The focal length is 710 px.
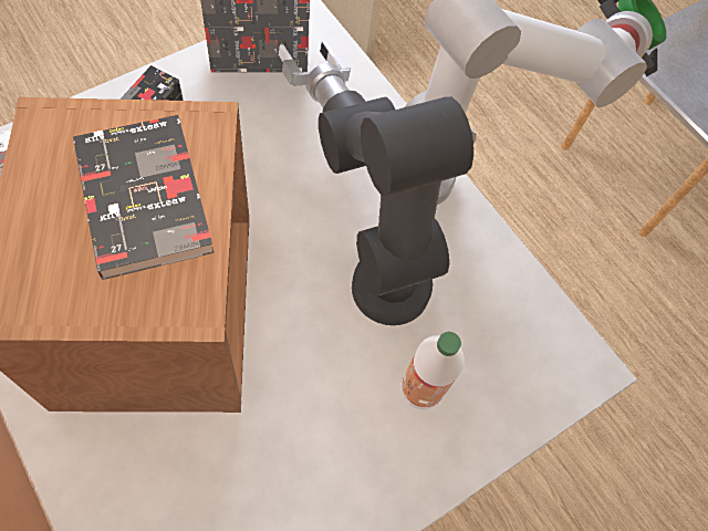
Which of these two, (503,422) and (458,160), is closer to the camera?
(458,160)

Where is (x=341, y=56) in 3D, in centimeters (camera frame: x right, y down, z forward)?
(-2.3, -37.8, 128.0)

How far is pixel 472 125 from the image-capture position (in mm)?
2397

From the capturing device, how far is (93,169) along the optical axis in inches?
33.82

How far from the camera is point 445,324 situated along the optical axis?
1.179 m

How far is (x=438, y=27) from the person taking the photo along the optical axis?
95.8 centimetres

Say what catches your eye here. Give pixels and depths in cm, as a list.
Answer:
- bottle [433,371]: 96.9 cm
- book [141,197]: 84.8 cm

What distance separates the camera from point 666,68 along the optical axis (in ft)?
6.420

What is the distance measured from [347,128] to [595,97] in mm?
375

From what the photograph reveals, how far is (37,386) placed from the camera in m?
0.942

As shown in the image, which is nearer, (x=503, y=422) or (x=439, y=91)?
(x=439, y=91)

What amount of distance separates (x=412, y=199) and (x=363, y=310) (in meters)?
0.296

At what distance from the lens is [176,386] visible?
955mm

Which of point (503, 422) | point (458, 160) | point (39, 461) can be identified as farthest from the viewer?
point (503, 422)

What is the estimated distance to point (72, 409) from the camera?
105.3 centimetres

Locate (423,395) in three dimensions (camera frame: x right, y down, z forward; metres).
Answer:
(0.102, 0.192, 1.048)

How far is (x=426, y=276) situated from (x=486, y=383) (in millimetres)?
218

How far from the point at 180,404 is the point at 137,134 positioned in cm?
40.2
